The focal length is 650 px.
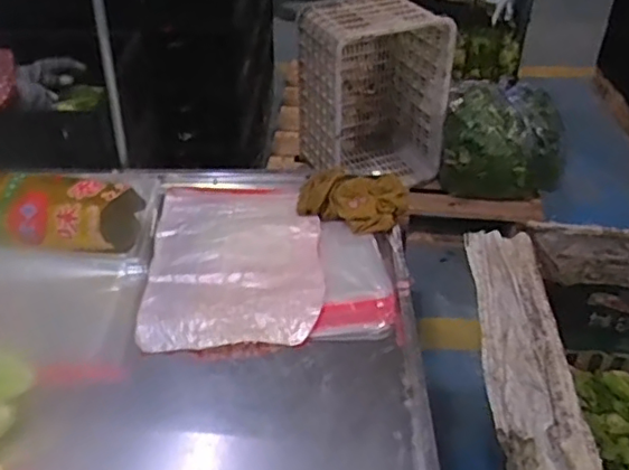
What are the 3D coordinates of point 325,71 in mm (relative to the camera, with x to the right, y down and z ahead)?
(31, -478, 1894)

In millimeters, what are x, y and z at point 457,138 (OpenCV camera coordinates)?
(445, -302, 2033)

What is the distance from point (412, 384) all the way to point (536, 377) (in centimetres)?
28.8

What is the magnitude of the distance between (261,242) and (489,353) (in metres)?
0.454

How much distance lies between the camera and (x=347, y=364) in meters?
0.927

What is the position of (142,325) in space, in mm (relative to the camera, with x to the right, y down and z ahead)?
(-251, 132, 947)

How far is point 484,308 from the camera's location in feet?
4.057

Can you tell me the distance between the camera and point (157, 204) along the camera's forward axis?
1.203 meters

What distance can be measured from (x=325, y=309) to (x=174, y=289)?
0.233m

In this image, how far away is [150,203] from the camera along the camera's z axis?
1195 millimetres

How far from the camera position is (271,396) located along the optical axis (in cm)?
89.0

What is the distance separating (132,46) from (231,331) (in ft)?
2.575

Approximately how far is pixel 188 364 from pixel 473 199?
4.685 feet

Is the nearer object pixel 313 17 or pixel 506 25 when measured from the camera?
pixel 313 17

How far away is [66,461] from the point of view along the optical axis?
776 mm

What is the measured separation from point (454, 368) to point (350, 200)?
2.706 feet

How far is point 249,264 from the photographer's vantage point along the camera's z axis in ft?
3.480

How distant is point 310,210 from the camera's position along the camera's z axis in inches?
45.27

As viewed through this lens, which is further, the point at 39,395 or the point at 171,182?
the point at 171,182

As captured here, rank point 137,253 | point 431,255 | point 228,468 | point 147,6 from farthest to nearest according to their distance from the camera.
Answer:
point 431,255 → point 147,6 → point 137,253 → point 228,468

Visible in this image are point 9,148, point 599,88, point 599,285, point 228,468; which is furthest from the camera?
point 599,88

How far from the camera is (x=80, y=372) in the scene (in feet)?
2.875

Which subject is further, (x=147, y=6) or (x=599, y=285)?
(x=147, y=6)
